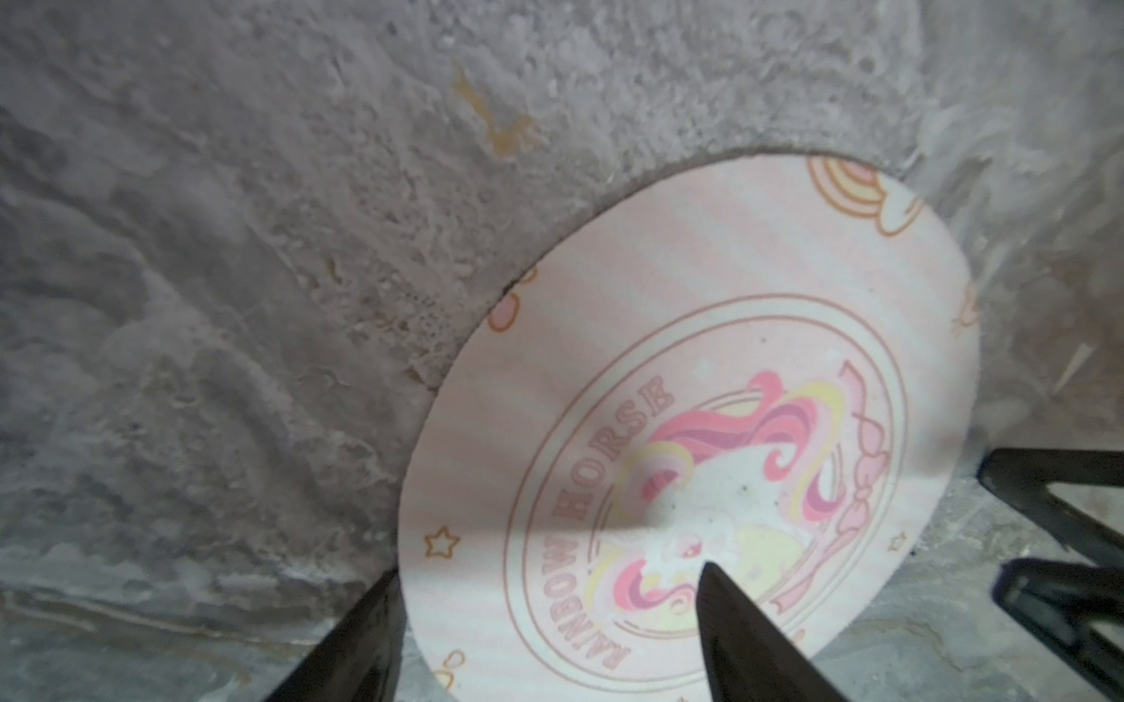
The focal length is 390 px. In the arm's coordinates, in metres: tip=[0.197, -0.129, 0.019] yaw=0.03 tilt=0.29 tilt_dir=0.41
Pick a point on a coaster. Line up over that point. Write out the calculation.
Coaster: pixel (708, 393)
Where the gripper would land: (546, 558)
Offset right in the image ≈ 0.041 m
Offset up in the image ≈ 0.039 m
Image right, in the arm's axes = (cos(yaw), sin(yaw)) = (cos(0.03), sin(0.03)) = (1.000, 0.030)
Image up, in the arm's axes = (-sin(yaw), cos(yaw)) = (-0.030, 1.000)
Move = offset right × image right + offset up × image up = 0.041 × (1.000, 0.030) + 0.039 × (-0.030, 1.000) = (0.040, 0.040) m
New position = tip + move = (0.197, -0.129) + (0.040, 0.040) = (0.237, -0.089) m
Length of the move = √(0.040² + 0.040²) = 0.057 m
Already lined up (within 0.02 m)? 0.057 ≥ 0.02, so no
